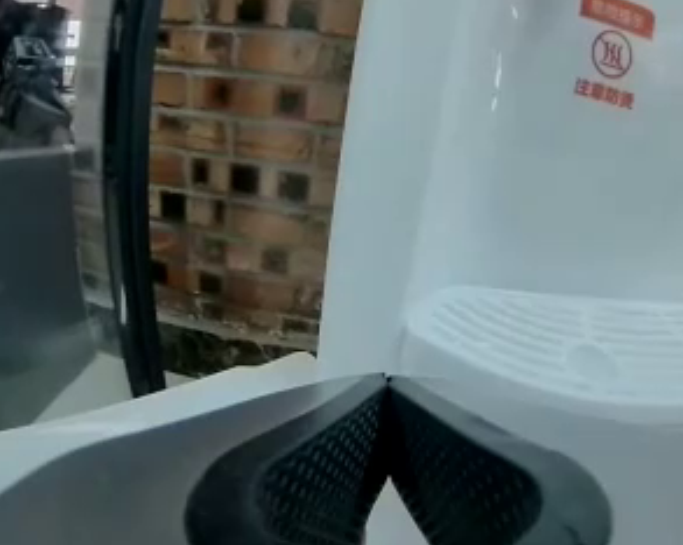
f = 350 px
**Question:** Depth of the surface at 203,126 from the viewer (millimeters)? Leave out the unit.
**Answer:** 460

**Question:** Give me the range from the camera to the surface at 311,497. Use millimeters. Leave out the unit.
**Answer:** 88

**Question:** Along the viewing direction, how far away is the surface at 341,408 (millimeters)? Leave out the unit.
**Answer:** 102

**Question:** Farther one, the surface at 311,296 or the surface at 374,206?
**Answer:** surface at 311,296

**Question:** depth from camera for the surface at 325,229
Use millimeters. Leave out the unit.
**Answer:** 507

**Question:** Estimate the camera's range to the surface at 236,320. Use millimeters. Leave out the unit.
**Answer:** 600

